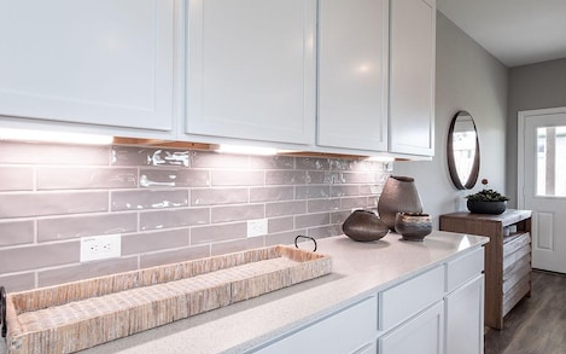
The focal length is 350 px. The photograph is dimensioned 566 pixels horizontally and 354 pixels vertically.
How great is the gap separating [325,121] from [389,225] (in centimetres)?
92

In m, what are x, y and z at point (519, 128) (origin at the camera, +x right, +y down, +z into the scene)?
(3.06, -0.63, 4.56)

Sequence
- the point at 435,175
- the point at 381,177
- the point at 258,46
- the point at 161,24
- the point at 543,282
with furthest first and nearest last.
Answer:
the point at 543,282, the point at 435,175, the point at 381,177, the point at 258,46, the point at 161,24

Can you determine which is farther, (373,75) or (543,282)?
(543,282)

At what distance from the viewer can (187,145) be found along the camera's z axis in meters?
1.25

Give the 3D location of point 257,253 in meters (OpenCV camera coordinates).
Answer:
(-0.11, 0.32, 1.50)

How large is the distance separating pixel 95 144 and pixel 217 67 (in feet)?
1.52

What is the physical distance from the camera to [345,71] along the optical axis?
64.0 inches

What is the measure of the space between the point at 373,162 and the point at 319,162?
22.4 inches

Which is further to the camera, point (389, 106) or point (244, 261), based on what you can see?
point (389, 106)

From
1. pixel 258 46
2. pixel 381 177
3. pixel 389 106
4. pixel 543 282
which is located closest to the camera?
pixel 258 46

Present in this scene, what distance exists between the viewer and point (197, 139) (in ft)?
3.58

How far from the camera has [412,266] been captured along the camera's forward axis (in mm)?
1464

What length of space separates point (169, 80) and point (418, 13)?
5.66ft

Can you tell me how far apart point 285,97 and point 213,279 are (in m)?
0.72

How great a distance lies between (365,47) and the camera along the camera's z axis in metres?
1.73

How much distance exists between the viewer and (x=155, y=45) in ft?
3.23

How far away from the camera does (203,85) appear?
109 cm

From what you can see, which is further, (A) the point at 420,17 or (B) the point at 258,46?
(A) the point at 420,17

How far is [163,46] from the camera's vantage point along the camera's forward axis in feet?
3.28

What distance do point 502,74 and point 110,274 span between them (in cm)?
507

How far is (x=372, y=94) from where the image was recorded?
178cm

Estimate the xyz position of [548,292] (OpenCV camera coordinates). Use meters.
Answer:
(2.79, 1.22, 3.73)
